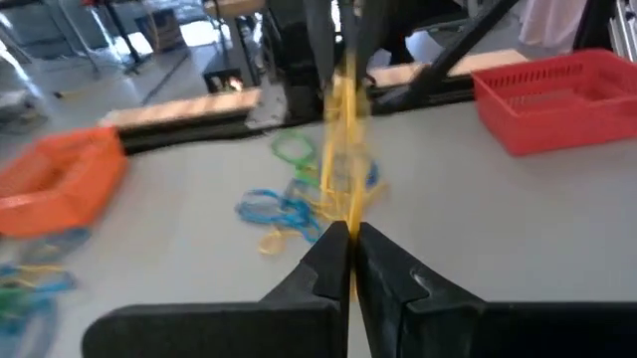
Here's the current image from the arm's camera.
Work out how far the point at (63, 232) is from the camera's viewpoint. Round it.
approximately 0.35 meters
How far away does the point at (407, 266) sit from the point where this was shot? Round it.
approximately 0.07 meters
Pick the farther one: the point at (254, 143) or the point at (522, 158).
the point at (254, 143)
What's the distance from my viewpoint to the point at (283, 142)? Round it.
approximately 0.43 meters
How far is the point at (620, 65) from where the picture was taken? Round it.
approximately 0.34 meters
